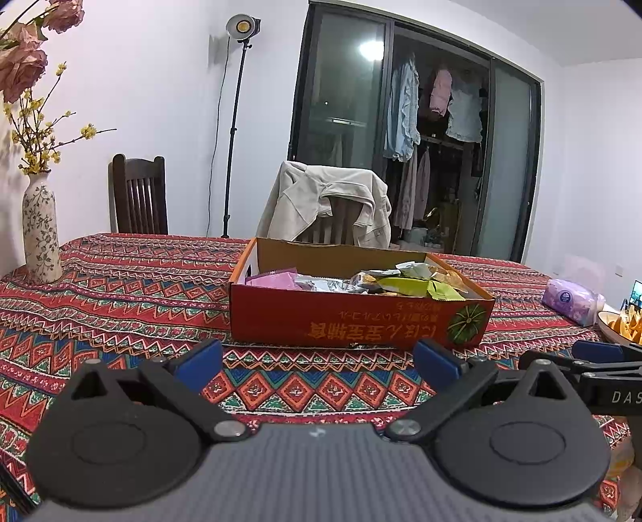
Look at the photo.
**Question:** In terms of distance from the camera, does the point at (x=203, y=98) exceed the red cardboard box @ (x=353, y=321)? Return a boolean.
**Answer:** True

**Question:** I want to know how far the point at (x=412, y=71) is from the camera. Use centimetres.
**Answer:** 230.0 cm or so.

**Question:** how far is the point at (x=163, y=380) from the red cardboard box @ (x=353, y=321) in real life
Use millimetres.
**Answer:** Approximately 261 mm.

